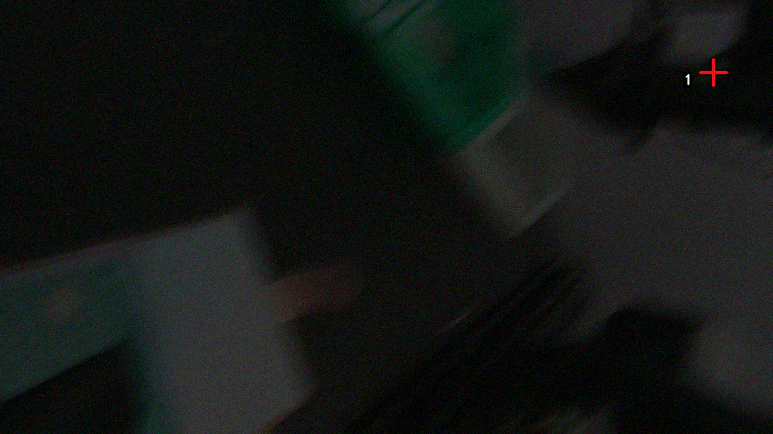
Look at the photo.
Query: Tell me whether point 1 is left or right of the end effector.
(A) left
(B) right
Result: (B)
